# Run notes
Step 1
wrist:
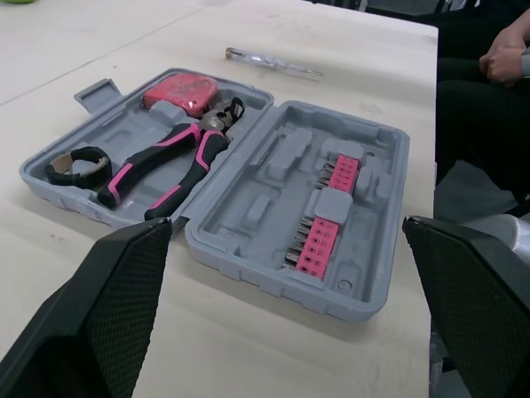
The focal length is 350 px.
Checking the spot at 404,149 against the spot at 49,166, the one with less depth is the spot at 49,166.
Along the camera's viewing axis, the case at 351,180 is 10.1 in out.
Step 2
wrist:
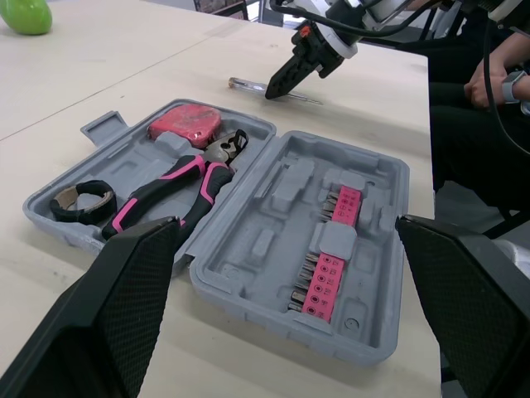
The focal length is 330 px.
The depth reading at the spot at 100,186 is 9.4 in.
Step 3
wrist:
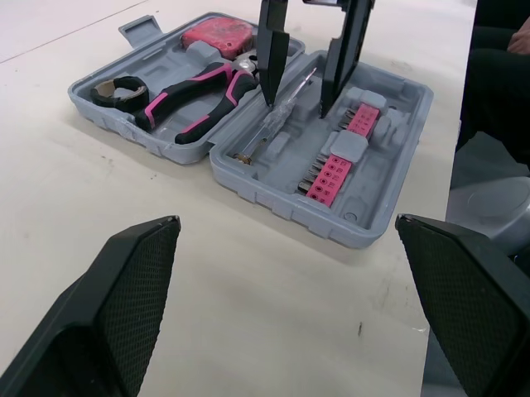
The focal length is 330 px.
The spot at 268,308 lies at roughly 6.6 in from the camera.
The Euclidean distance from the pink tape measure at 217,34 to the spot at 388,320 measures 11.5 in.
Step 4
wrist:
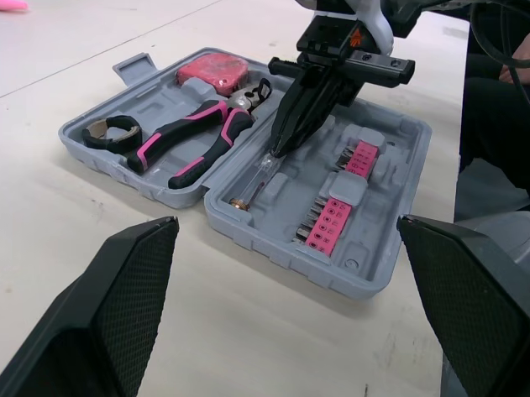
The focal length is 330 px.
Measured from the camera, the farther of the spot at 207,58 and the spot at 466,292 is the spot at 207,58.
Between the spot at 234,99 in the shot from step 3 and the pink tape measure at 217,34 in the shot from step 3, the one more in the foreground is the spot at 234,99 in the shot from step 3.
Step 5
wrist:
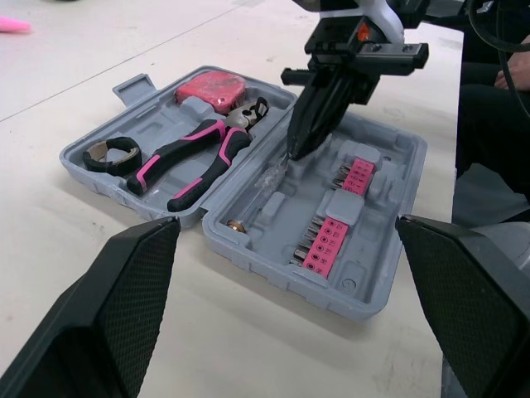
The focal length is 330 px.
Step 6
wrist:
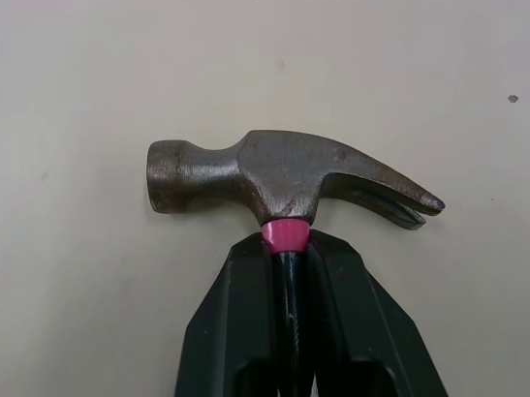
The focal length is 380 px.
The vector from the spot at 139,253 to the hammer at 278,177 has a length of 1.9 in.
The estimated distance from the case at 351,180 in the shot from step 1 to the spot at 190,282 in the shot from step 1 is 5.4 in.
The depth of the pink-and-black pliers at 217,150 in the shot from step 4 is 9.7 in.
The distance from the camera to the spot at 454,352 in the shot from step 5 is 2.9 in.
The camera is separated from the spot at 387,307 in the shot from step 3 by 6.8 in.
